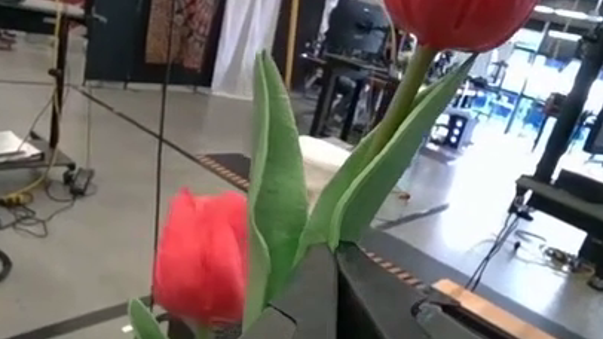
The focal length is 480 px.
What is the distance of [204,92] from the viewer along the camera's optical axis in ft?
19.660

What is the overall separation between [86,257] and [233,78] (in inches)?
165.45

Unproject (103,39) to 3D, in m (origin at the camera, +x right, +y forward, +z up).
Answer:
(-2.062, 4.952, 1.345)

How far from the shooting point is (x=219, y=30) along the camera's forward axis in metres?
5.781

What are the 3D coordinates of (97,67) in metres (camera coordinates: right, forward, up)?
(-2.154, 5.012, 1.068)

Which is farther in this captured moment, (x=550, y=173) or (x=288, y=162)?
(x=550, y=173)

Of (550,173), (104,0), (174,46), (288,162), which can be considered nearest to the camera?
(288,162)

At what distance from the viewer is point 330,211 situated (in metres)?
0.115

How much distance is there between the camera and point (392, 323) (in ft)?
0.226

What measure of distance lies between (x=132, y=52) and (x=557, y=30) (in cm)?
445.3

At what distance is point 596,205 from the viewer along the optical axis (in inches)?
45.98

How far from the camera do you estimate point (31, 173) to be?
9.223 feet

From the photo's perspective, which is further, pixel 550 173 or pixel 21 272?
pixel 21 272

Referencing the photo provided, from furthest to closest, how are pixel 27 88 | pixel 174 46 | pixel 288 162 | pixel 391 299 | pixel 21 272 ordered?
pixel 174 46 > pixel 27 88 > pixel 21 272 > pixel 288 162 > pixel 391 299

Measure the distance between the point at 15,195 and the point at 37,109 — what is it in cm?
153.3

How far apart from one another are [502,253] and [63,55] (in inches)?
126.31

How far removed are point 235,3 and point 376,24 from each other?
209.1 cm

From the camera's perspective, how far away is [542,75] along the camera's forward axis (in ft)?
16.801

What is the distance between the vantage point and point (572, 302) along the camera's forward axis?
3030 millimetres

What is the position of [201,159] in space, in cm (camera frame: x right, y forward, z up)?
(-80.1, 380.5, 7.4)

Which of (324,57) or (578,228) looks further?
(324,57)

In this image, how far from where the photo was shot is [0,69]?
437.8 cm

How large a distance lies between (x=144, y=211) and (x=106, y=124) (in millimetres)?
1639
